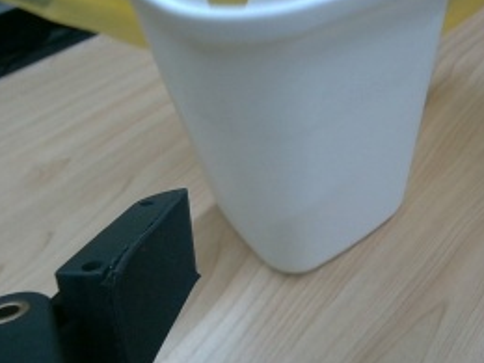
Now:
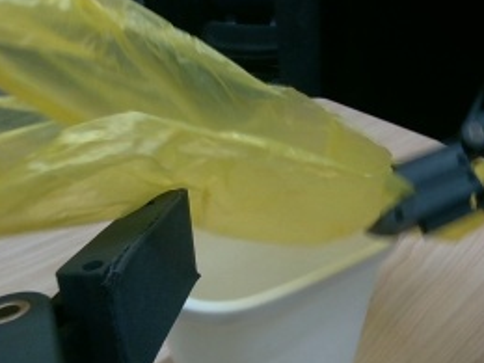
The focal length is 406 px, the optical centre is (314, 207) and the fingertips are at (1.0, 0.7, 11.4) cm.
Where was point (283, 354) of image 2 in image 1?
[343, 127]
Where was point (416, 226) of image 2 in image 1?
out of view
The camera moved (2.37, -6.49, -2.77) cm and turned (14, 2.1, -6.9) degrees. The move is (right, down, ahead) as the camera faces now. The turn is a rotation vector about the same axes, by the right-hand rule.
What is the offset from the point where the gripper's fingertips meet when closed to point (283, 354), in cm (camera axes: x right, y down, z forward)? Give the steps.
In image 1: (343, 127)
Lens distortion: small
With the camera's turn undone = (343, 127) rotated by (-14, -2.1, 6.9) degrees = (331, 230)
Shift in y = 230 - 354 = -124 px
Pixels from centre = 230 - 207 = 23 px
Depth = (focal length · move down - pixels from centre · move ahead) / shift = (406 · (-6.49) - 23 · (-2.77)) / (-124) = (-2634.94 - (-63.71)) / (-124) = -2571.23 / (-124) = 20.7 cm
Right of the camera = (x - centre x) · depth / focal length = (283 - 314) · 20.7 / 406 = -1.6 cm
Down from the camera = (y - centre y) · depth / focal length = (354 - 207) · 20.7 / 406 = 7.5 cm
Offset = (right, down, depth) - fingertips = (-1.6, 7.5, 20.7) - (1.0, 0.7, 11.4) = (-2.6, 6.8, 9.3) cm
Is that point where the fingertips would close? no
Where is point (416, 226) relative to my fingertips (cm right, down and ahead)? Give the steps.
In image 1: out of view, so can't triangulate
Estimated depth ≈ 13.9 cm
Right of the camera = (x - centre x) · depth / focal length = (416 - 314) · 13.9 / 406 = 3.5 cm
Down from the camera = (y - centre y) · depth / focal length = (226 - 207) · 13.9 / 406 = 0.7 cm
Offset = (right, down, depth) - fingertips = (3.5, 0.7, 13.9) - (1.0, 0.7, 11.4) = (2.5, 0.0, 2.5) cm
Is that point where the fingertips would close? no
